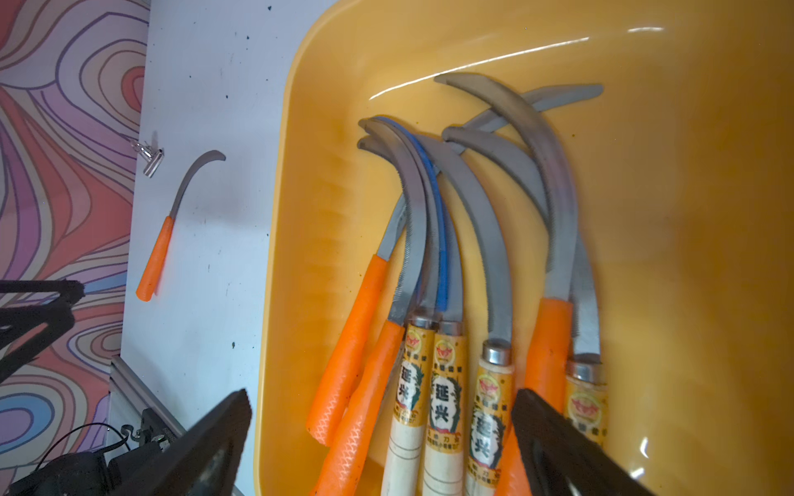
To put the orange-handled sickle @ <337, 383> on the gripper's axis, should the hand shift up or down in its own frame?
The gripper should go down.

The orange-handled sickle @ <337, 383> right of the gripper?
no

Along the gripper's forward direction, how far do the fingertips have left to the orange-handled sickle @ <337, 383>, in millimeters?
About 90 millimeters along the axis.

